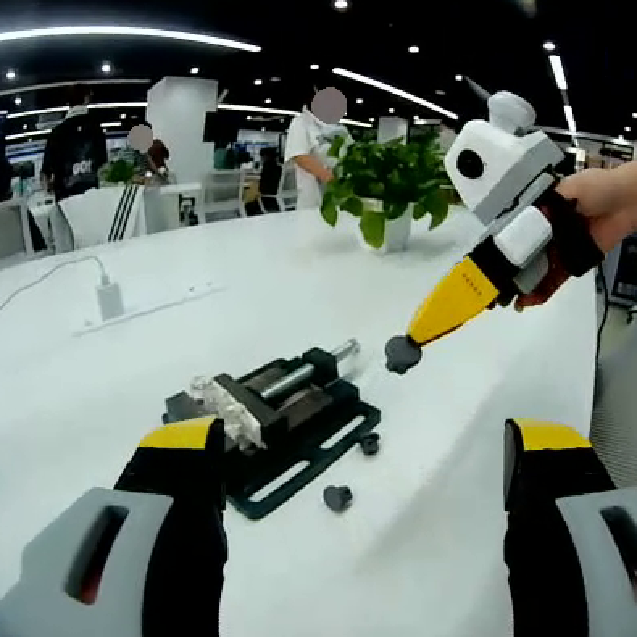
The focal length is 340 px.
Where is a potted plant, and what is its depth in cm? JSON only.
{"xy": [391, 183], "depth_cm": 74.8}
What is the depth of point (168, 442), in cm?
8.2
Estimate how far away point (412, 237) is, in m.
1.08
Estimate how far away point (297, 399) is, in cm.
27.5
